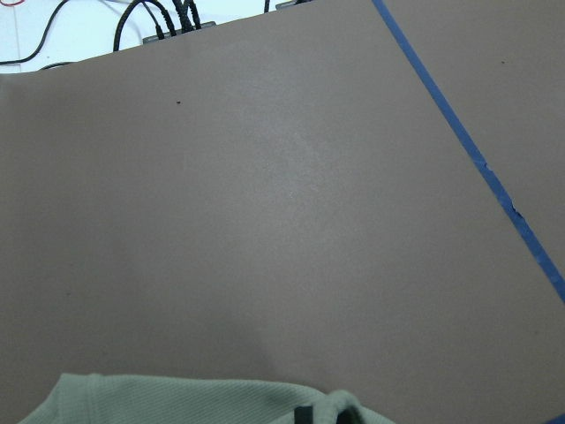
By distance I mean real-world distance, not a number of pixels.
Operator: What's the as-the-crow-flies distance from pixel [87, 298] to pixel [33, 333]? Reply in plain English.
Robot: ~4.0 cm
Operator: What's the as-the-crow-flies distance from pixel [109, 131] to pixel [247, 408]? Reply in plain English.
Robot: ~24.2 cm
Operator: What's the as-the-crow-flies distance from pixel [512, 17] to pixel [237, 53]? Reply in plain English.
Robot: ~27.0 cm
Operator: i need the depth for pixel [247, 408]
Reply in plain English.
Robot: That's 24.9 cm.
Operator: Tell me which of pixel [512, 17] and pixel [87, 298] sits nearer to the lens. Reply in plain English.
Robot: That's pixel [87, 298].
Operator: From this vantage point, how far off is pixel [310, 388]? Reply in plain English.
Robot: The camera is 25.3 cm from pixel [310, 388].
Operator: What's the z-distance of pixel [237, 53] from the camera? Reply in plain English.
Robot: I'd say 37.7 cm.
